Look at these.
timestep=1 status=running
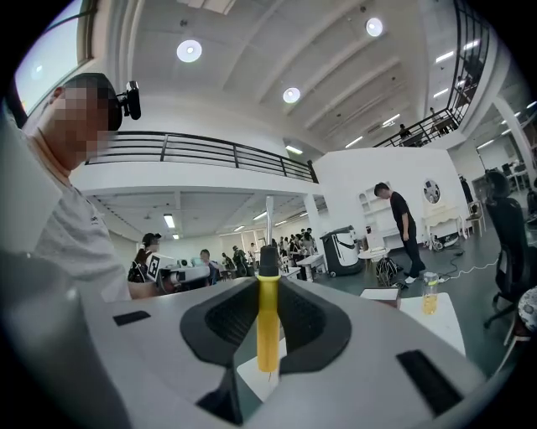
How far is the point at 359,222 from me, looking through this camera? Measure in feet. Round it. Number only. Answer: 10
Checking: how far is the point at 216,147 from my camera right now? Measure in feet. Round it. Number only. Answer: 8
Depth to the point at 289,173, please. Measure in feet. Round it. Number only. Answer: 12
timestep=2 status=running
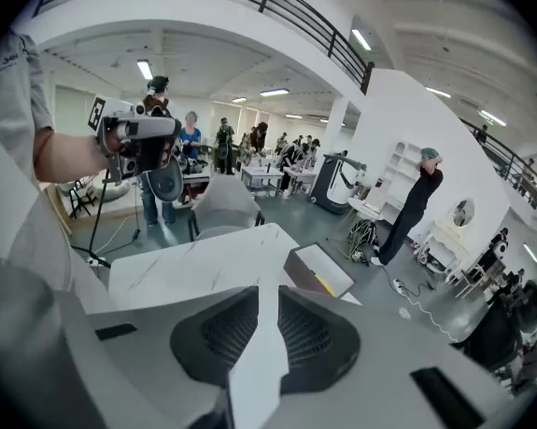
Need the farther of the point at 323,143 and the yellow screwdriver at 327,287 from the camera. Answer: point at 323,143
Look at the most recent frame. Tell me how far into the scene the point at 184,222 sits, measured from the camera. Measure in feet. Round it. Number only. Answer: 5
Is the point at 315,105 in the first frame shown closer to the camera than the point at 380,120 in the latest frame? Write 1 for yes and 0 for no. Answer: 0
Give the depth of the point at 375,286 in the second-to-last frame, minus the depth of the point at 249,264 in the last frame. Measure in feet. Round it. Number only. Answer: 4
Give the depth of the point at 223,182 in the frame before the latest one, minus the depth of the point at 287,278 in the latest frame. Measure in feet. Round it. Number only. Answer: 6
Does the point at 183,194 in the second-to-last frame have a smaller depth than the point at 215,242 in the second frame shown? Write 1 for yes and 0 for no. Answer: 0
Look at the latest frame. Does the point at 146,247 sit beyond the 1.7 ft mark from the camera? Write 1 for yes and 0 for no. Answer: 1
